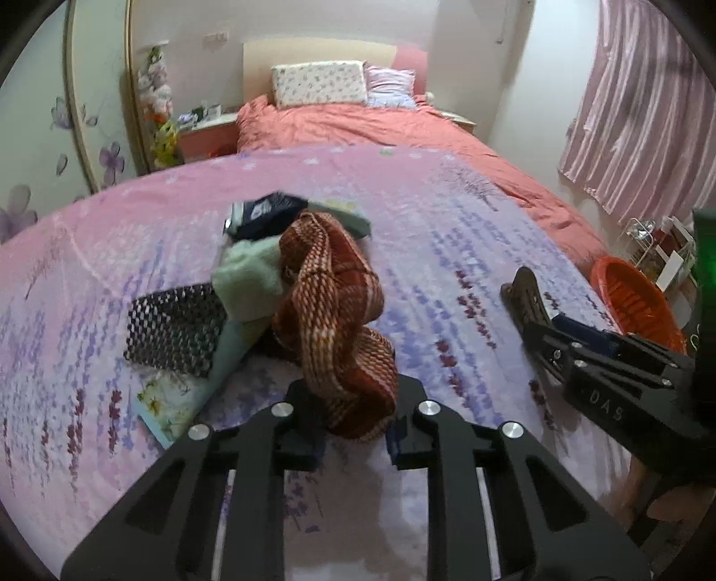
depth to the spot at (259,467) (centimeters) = 5
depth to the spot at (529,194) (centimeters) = 97
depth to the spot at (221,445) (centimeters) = 6
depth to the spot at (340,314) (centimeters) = 8
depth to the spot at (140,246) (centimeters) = 19
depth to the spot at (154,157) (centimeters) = 143
